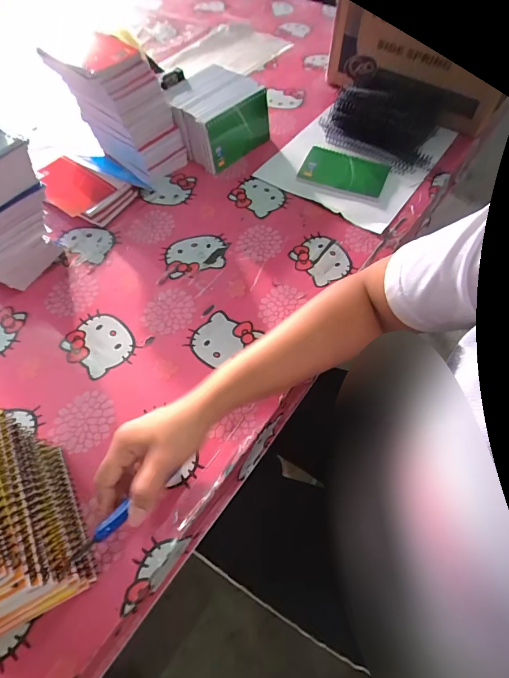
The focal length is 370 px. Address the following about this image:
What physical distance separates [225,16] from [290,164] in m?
0.619

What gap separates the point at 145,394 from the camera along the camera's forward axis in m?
0.420

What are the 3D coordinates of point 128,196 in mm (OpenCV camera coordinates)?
(-189, -214, 559)

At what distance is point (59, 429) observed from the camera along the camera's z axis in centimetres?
39.9

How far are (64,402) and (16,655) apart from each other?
218 mm

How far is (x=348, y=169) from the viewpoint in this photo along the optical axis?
603 millimetres

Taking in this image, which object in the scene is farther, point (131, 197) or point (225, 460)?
point (131, 197)

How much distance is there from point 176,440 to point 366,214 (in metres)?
0.425

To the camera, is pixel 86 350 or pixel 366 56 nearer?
pixel 86 350

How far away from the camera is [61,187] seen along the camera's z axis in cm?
55.4

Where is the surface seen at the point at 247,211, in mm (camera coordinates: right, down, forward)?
(-10, -193, 562)

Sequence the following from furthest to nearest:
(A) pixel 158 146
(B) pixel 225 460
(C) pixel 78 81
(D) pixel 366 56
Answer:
(D) pixel 366 56 > (A) pixel 158 146 > (C) pixel 78 81 > (B) pixel 225 460

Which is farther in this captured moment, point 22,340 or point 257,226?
point 257,226

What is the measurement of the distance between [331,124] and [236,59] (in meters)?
0.331

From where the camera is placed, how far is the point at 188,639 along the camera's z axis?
3.156 feet

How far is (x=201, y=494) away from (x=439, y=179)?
57.1cm

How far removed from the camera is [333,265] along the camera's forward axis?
509mm

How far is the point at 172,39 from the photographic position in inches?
33.98

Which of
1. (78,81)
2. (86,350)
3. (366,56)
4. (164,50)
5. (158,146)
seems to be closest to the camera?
(86,350)

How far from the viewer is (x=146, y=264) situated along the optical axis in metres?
0.508

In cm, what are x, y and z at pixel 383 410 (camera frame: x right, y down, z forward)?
(18.0, 10.0, 52.1)

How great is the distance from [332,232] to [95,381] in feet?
1.216

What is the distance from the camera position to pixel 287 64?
0.812 m
